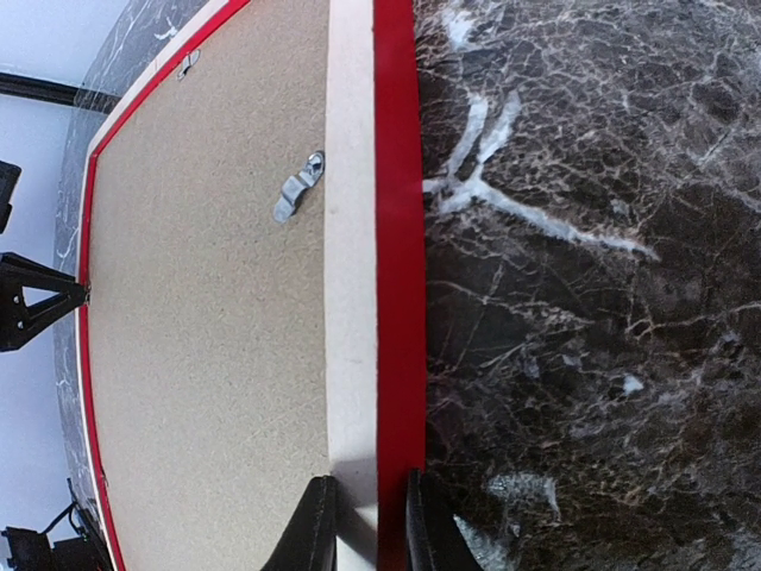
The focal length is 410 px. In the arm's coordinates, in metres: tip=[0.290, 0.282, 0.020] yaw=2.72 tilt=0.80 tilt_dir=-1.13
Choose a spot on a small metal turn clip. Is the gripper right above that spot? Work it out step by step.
Small metal turn clip: pixel (297, 184)
Where the gripper would land: (371, 493)
Offset right in the picture ≈ -0.031 m
Offset up in the picture ≈ 0.085 m
Picture right, in the arm's axes = (cos(yaw), sin(yaw)) = (cos(2.72), sin(2.72)) = (-0.912, 0.409)
Picture up, in the arm's axes = (-sin(yaw), cos(yaw)) = (-0.409, -0.912)
Move = offset right · picture right + offset up · picture up = -0.031 · (-0.912, 0.409) + 0.085 · (-0.409, -0.912) = (-0.006, -0.090) m
Target = tip + move = (0.290, 0.282) + (-0.006, -0.090) = (0.284, 0.192) m
Distance to move = √((-0.006)² + (-0.090)²) = 0.090 m
Lined up (within 0.02 m)? 0.090 ≥ 0.02, so no
